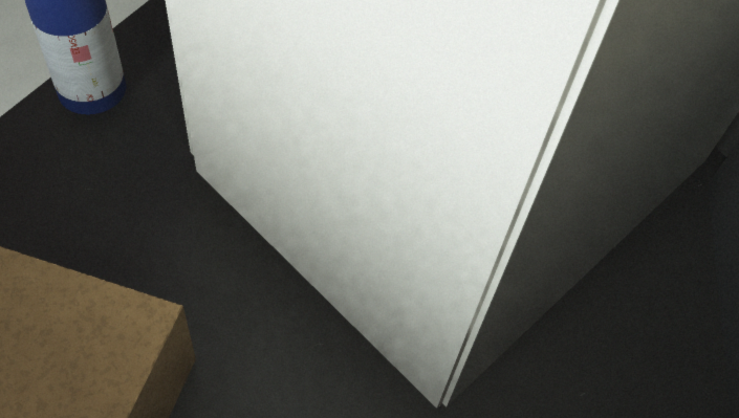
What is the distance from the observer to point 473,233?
1.207ft

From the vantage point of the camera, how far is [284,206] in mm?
516

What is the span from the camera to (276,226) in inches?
21.53

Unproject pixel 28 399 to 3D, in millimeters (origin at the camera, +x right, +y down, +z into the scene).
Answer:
(-177, 99, 423)

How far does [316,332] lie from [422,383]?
0.257 feet

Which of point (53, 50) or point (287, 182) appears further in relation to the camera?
point (53, 50)

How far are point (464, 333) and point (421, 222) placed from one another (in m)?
0.071

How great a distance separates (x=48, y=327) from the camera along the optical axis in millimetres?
446

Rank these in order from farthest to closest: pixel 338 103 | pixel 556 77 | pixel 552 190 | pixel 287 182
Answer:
pixel 287 182 > pixel 338 103 > pixel 552 190 > pixel 556 77

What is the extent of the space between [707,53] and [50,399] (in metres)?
0.366

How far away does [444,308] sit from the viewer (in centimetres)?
43.1

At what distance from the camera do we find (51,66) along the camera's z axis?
591 mm

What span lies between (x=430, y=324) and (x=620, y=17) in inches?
9.33

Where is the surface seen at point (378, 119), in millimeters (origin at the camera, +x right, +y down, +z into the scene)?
(4, -40, 373)

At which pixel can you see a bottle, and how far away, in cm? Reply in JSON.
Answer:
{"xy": [74, 33], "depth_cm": 55.9}

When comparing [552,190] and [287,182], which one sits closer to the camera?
[552,190]

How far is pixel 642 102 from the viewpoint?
35.5cm

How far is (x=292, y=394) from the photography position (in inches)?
20.25
